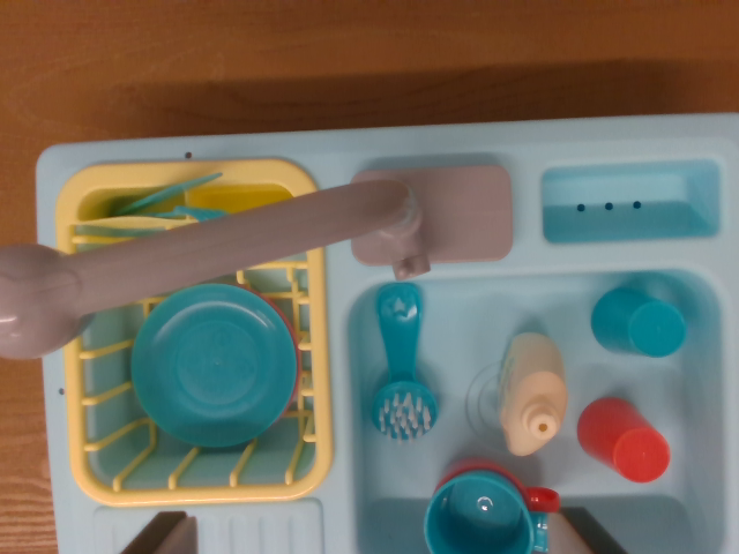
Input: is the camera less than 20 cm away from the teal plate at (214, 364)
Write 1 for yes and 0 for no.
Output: 0
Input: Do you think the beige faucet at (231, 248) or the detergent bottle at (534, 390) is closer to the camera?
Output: the beige faucet
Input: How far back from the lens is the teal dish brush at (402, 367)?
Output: 43.0 cm
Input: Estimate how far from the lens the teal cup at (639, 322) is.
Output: 38.3 cm
